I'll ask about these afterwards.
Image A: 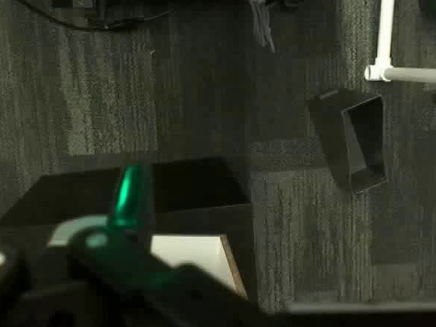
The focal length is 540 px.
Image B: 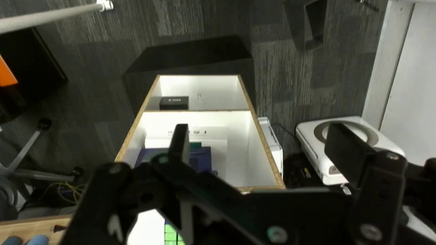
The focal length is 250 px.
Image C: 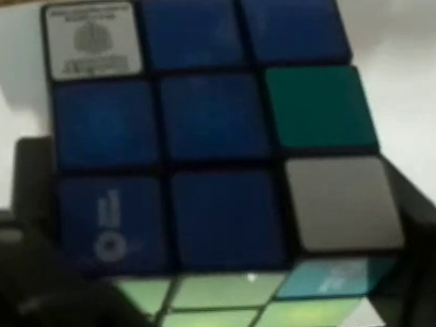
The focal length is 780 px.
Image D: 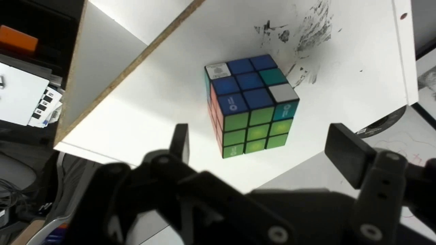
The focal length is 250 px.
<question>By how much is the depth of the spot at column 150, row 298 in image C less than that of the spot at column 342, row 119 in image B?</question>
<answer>1.49 m.</answer>
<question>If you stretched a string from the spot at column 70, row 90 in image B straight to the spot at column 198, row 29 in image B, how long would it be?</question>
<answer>0.88 m.</answer>
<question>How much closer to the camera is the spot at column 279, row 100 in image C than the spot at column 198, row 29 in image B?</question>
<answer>1.25 m.</answer>
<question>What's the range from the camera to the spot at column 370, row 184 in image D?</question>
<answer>0.09 m.</answer>
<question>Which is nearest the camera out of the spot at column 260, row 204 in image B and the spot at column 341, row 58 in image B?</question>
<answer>The spot at column 260, row 204 in image B.</answer>
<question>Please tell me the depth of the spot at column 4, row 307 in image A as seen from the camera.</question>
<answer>0.09 m.</answer>
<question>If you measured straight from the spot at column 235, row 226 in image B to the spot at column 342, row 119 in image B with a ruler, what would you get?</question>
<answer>1.75 m.</answer>
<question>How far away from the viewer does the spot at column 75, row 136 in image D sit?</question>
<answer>0.24 m.</answer>
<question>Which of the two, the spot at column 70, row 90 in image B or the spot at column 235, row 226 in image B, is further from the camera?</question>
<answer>The spot at column 70, row 90 in image B.</answer>
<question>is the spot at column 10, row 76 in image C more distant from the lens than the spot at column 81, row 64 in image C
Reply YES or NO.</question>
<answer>YES.</answer>
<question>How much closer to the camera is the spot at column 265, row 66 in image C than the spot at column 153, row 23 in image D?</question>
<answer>0.32 m.</answer>
